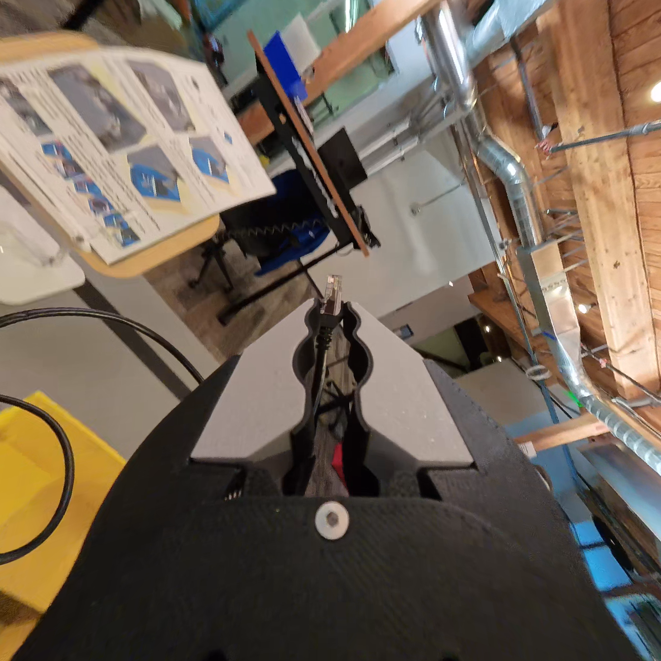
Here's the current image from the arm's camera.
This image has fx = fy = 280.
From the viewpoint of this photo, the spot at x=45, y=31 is 1.842 m away.
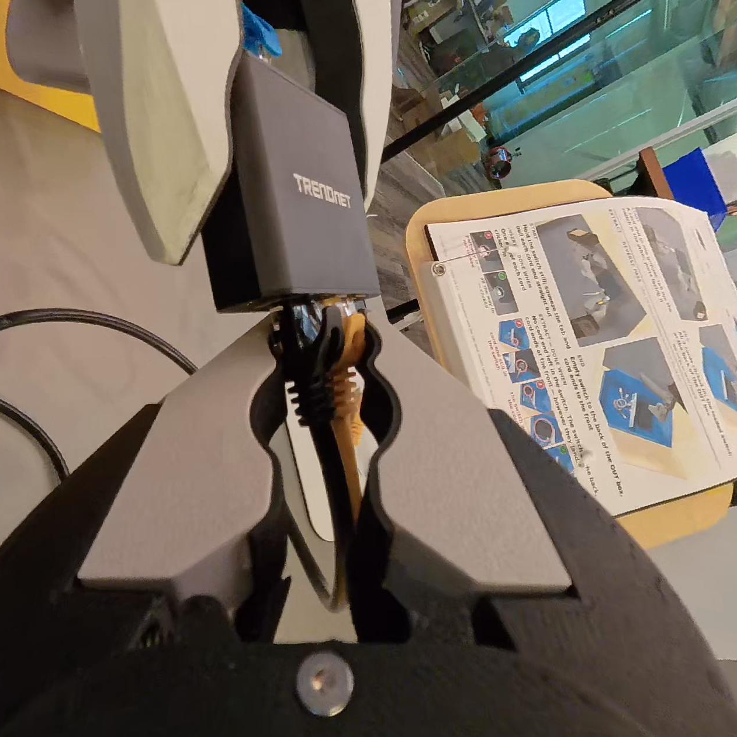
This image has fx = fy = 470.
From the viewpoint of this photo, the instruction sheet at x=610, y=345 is 0.455 m away.
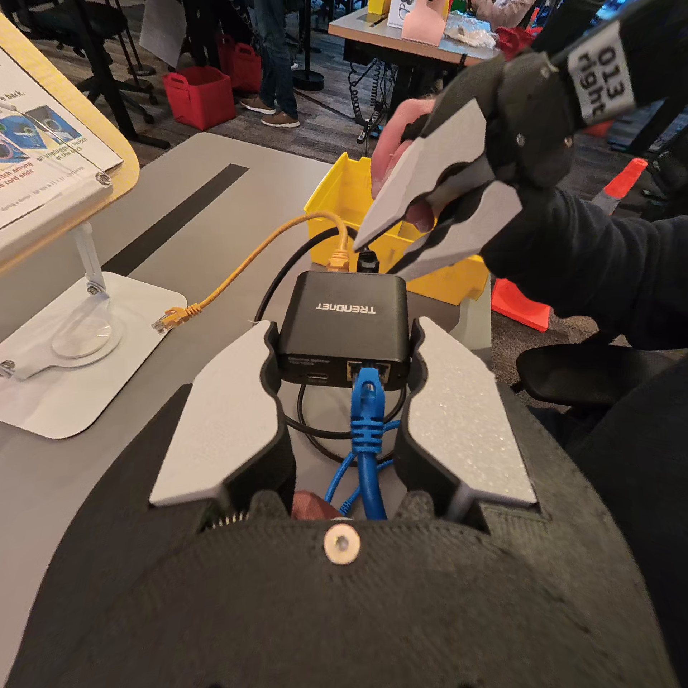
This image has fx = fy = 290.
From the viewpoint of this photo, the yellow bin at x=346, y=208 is 0.605 m away.
